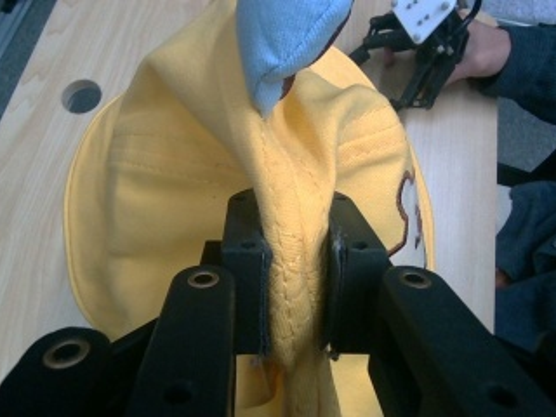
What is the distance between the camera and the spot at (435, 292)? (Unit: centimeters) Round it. 7 cm.
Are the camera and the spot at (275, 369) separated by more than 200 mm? No.
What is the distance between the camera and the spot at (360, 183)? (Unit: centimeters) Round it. 14 cm.
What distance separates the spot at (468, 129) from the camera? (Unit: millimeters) 483 mm.
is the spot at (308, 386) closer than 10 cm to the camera Yes.
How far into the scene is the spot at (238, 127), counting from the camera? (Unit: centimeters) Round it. 9 cm.
